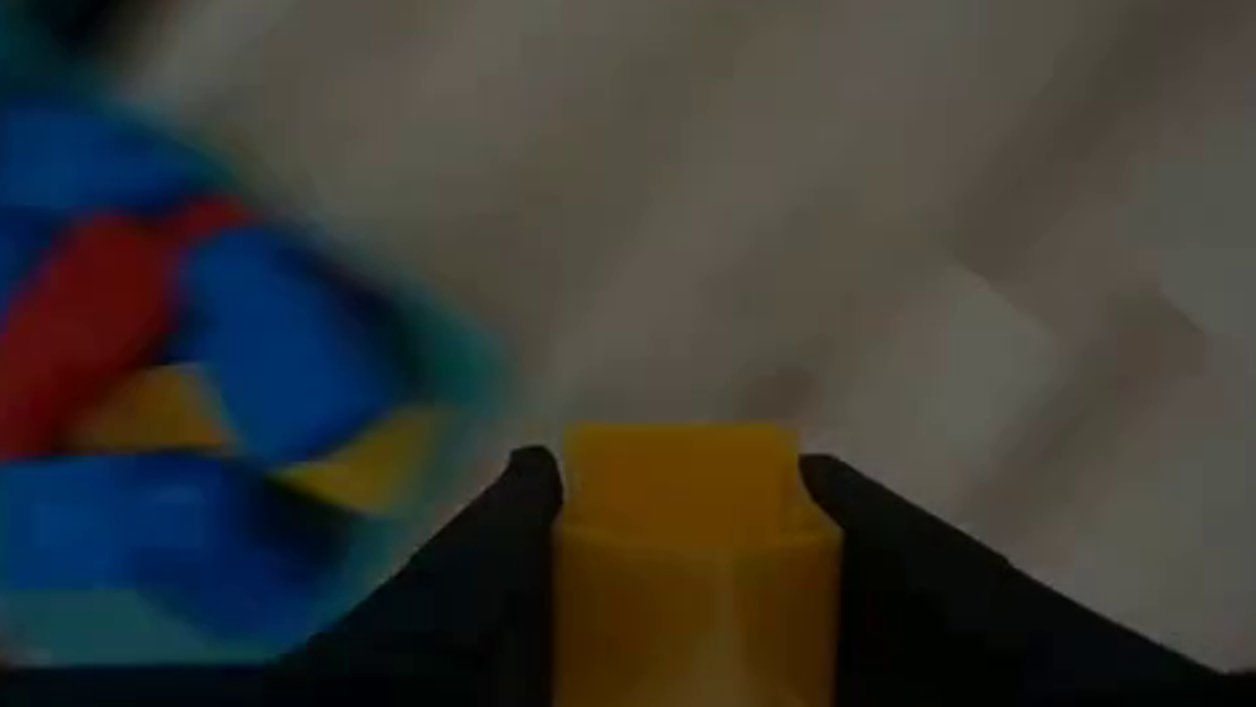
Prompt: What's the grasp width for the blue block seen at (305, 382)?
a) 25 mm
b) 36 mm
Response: b

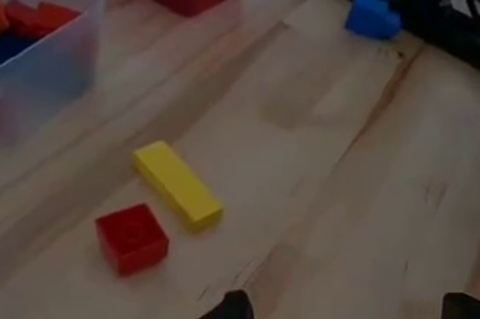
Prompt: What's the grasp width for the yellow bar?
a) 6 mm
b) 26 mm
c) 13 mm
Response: b

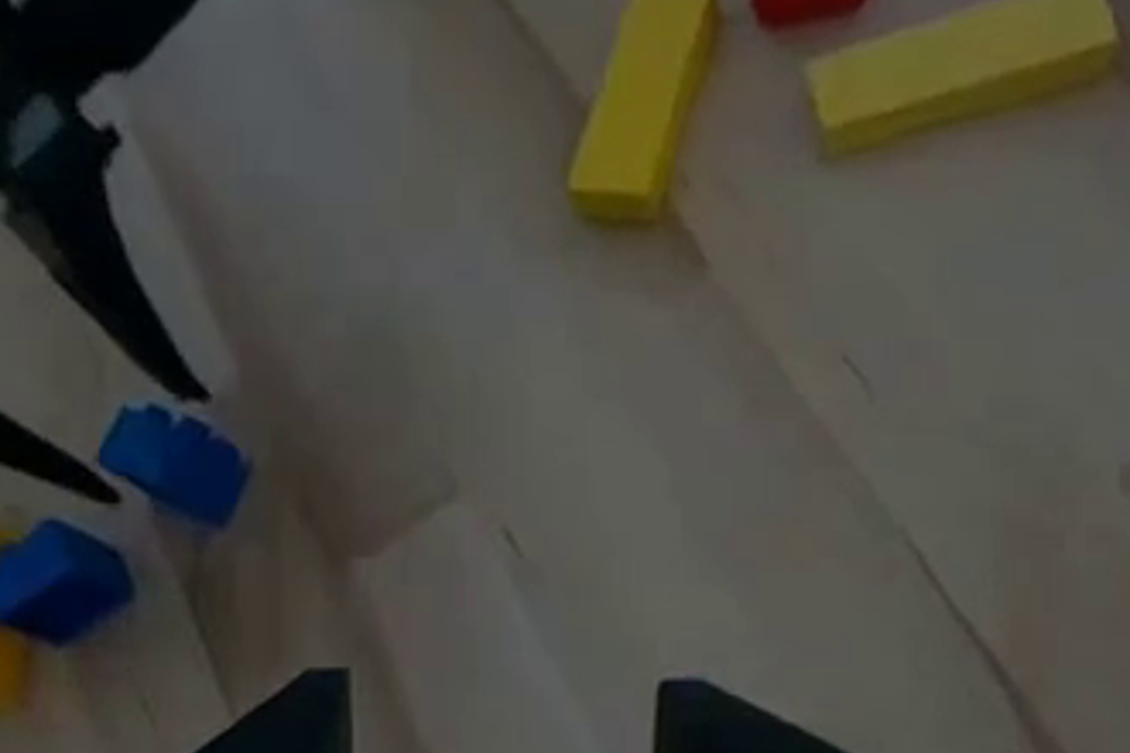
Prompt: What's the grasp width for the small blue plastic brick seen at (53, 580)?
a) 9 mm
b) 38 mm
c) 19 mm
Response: b

